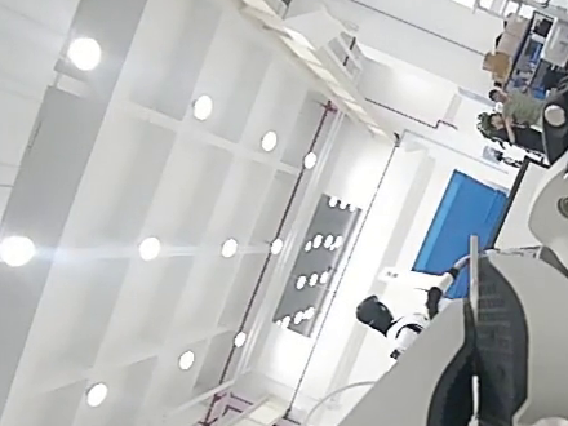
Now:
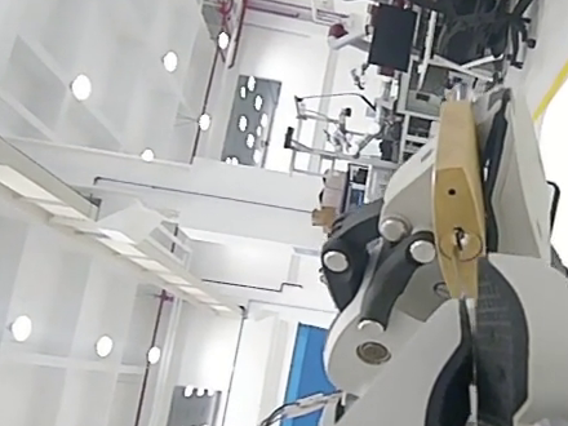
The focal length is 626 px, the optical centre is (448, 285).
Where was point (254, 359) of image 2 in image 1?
[397, 187]
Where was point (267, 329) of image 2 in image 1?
[415, 162]
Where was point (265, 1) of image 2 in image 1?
out of view
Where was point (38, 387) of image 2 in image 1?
[204, 167]
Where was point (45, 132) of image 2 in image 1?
out of view
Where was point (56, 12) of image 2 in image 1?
out of view
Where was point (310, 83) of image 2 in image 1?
out of view
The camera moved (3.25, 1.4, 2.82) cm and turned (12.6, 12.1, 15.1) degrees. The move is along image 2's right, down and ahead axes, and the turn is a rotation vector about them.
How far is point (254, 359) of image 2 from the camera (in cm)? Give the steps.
In image 1: (397, 187)
Lens distortion: small
Corrected for the turn = (397, 187) rotated by (-12.6, -12.1, -15.1) degrees = (255, 358)
Shift in x = 255 - 254 = 1 px, too small to triangulate
Depth by eye ≈ 633.4 cm
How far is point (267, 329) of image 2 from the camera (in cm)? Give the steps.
In image 1: (415, 162)
Lens distortion: small
Corrected for the turn = (415, 162) rotated by (-12.6, -12.1, -15.1) degrees = (268, 329)
Shift in x = 268 - 267 = 1 px, too small to triangulate
Depth by eye ≈ 641.4 cm
